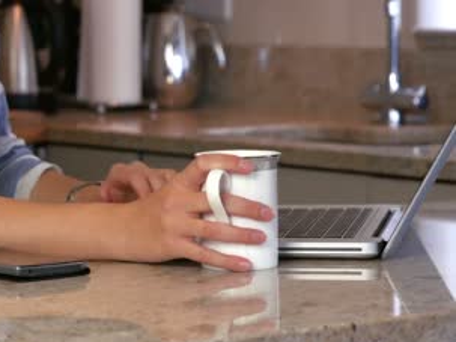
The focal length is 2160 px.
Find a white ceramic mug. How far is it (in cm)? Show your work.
Location: (252, 192)
Edge pixels: (243, 149), (253, 268)
Apparent size = sqrt((253 - 243)**2 + (268 - 149)**2) = 119 px
Physical size ~ 11.4 cm
Depth = focal length * physical size / apparent size = 2160 * 11.4 / 119 = 206.9 cm
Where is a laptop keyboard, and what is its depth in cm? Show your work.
Location: (322, 222)
Edge pixels: (279, 225), (369, 217)
Apparent size = sqrt((369 - 279)**2 + (225 - 217)**2) = 90 px
Physical size ~ 9.5 cm
Depth = focal length * physical size / apparent size = 2160 * 9.5 / 90 = 228.0 cm
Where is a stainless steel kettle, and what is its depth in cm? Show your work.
Location: (176, 56)
Edge pixels: (167, 107), (181, 9)
Apparent size = sqrt((181 - 167)**2 + (107 - 9)**2) = 99 px
Physical size ~ 18.9 cm
Depth = focal length * physical size / apparent size = 2160 * 18.9 / 99 = 412.4 cm
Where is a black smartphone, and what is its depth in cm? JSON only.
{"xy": [9, 264], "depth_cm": 205.4}
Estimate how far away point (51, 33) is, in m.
4.157
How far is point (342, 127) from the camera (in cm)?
365.0
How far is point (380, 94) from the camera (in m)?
3.626
